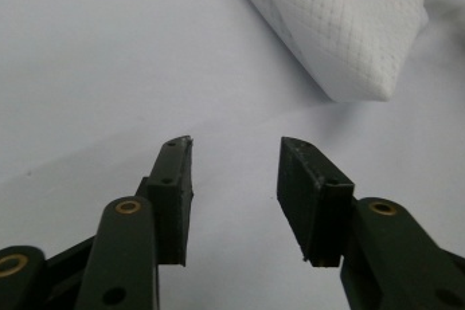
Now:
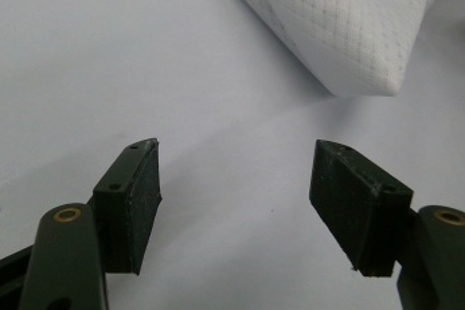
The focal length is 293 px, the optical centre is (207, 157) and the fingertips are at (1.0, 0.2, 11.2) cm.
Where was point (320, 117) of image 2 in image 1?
[320, 120]
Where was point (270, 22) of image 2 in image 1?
[279, 30]
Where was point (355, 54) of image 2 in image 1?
[354, 62]
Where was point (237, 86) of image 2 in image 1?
[243, 85]
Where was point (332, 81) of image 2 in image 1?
[332, 87]
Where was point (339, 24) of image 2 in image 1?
[342, 36]
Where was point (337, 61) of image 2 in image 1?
[339, 68]
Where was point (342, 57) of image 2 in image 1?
[342, 64]
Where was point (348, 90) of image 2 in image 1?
[346, 96]
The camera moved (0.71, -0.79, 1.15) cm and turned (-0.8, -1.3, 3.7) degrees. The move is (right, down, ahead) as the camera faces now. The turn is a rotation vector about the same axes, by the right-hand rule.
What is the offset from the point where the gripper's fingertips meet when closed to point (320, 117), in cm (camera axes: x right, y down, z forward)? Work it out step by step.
In image 1: (320, 120)
Lens distortion: small
With the camera's turn undone = (320, 120) rotated by (0.8, 1.3, -3.7) degrees = (325, 108)
Disparity in y = 108 - 117 = -9 px, too small to triangulate
Depth ~ 17.7 cm
Right of the camera = (x - centre x) * depth / focal length = (320 - 207) * 17.7 / 293 = 6.8 cm
Down from the camera = (y - centre y) * depth / focal length = (117 - 157) * 17.7 / 293 = -2.4 cm
From the fingertips = (right, down, depth) - fingertips = (6.8, -2.4, 17.7) - (1.0, 0.2, 11.2) = (5.8, -2.6, 6.5) cm
Between the fingers? no
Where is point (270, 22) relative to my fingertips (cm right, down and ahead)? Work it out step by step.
In image 1: (279, 30)
Lens distortion: small
With the camera's turn undone = (279, 30) rotated by (0.8, 1.3, -3.7) degrees = (278, 20)
Disparity in x = 278 - 270 = 8 px, too small to triangulate
Depth ~ 18.3 cm
Right of the camera = (x - centre x) * depth / focal length = (270 - 207) * 18.3 / 293 = 3.9 cm
Down from the camera = (y - centre y) * depth / focal length = (22 - 157) * 18.3 / 293 = -8.4 cm
From the fingertips = (right, down, depth) - fingertips = (3.9, -8.4, 18.3) - (1.0, 0.2, 11.2) = (2.9, -8.6, 7.1) cm
Between the fingers? no
